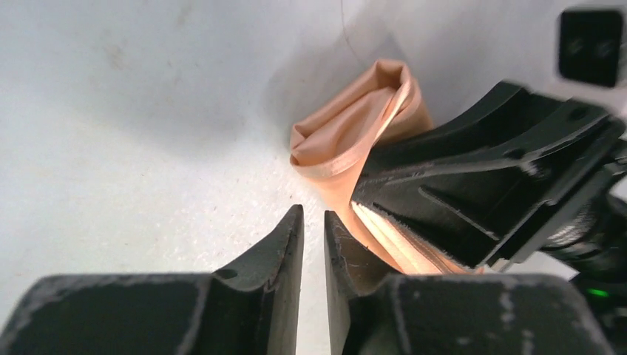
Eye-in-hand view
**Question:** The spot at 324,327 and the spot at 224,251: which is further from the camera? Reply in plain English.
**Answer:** The spot at 324,327 is more distant.

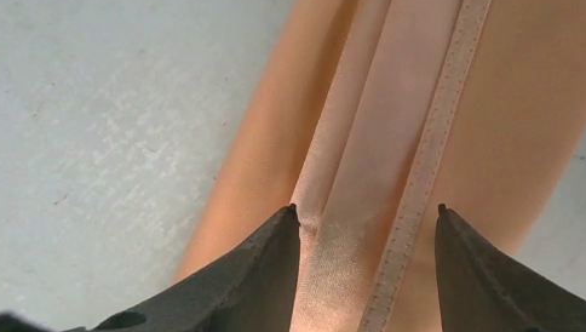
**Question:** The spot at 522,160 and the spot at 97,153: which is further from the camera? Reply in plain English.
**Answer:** The spot at 97,153 is more distant.

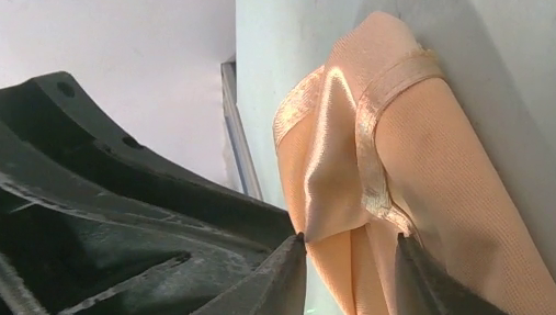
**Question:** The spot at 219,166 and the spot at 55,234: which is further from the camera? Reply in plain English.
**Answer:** The spot at 219,166 is more distant.

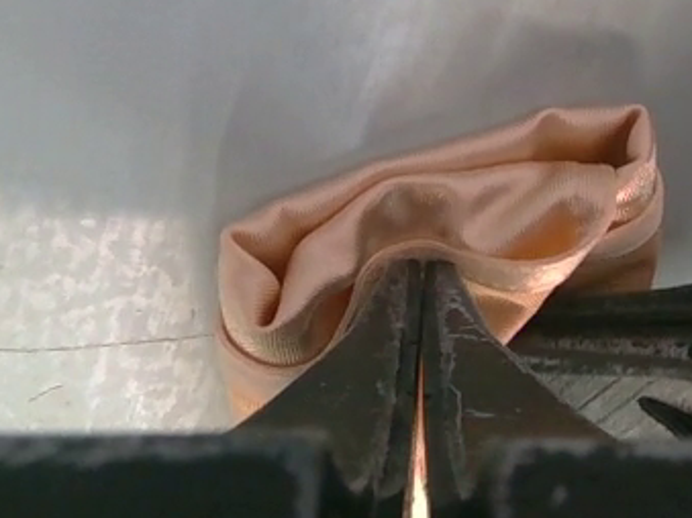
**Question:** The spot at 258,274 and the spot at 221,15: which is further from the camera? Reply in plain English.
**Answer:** The spot at 258,274 is more distant.

